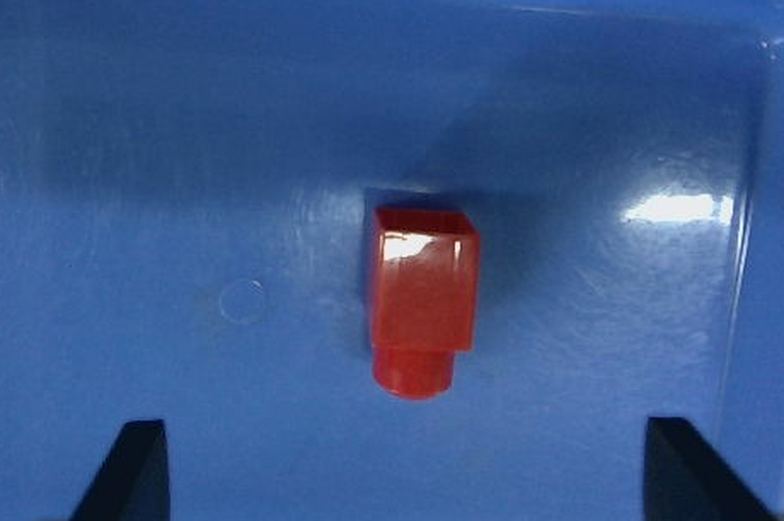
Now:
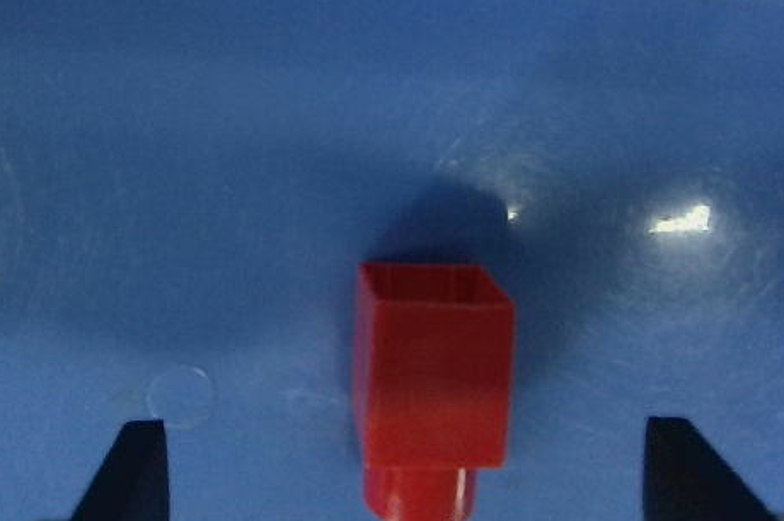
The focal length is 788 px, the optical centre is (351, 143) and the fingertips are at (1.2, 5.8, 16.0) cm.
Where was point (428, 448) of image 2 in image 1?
[417, 335]
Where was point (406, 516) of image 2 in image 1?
[402, 385]
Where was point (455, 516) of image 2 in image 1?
[438, 386]
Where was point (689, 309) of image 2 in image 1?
[624, 250]
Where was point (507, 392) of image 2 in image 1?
[474, 297]
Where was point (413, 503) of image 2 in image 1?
[407, 375]
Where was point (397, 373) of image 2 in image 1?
[396, 280]
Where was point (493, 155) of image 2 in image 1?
[476, 130]
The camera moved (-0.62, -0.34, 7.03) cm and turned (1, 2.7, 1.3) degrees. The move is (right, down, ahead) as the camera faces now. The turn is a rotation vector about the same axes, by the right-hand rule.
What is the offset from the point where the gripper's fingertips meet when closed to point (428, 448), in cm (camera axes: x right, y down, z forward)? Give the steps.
Same point in image 1: (417, 335)
Lens distortion: small
Corrected for the turn = (417, 335) rotated by (-1, -2.7, -1.3) degrees = (384, 348)
Shift in y = 348 − 448 = -100 px
Pixels from centre = 348 − 143 = 205 px
Depth = (focal length × move down − pixels from centre × move ahead) ÷ shift = (788 × (-0.34) − 205 × 7.03) ÷ (-100) = (-267.92 − 1441.15) ÷ (-100) = -1709.07 ÷ (-100) = 17.1 cm
Right of the camera = (x − centre x) × depth ÷ focal length = (428 − 351) × 17.1 ÷ 788 = 1.7 cm
Down from the camera = (y − centre y) × depth ÷ focal length = (448 − 143) × 17.1 ÷ 788 = 6.6 cm
Offset = (right, down, depth) − fingertips = (1.7, 6.6, 17.1) − (1.2, 5.8, 16.0) = (0.5, 0.8, 1.1) cm
Between the fingers? maybe
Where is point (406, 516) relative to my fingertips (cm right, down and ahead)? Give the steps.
Same point in image 1: (402, 385)
Lens distortion: small
Corrected for the turn = (402, 385) rotated by (-1, -2.7, -1.3) degrees = (371, 399)
Shift in y = 399 − 516 = -117 px
Pixels from centre = 399 − 143 = 256 px
Depth = (focal length × move down − pixels from centre × move ahead) ÷ shift = (788 × (-0.34) − 256 × 7.03) ÷ (-117) = (-267.92 − 1799.68) ÷ (-117) = -2067.6 ÷ (-117) = 17.7 cm
Right of the camera = (x − centre x) × depth ÷ focal length = (406 − 351) × 17.7 ÷ 788 = 1.2 cm
Down from the camera = (y − centre y) × depth ÷ focal length = (516 − 143) × 17.7 ÷ 788 = 8.4 cm
Offset = (right, down, depth) − fingertips = (1.2, 8.4, 17.7) − (1.2, 5.8, 16.0) = (0.0, 2.6, 1.7) cm
Between the fingers? no
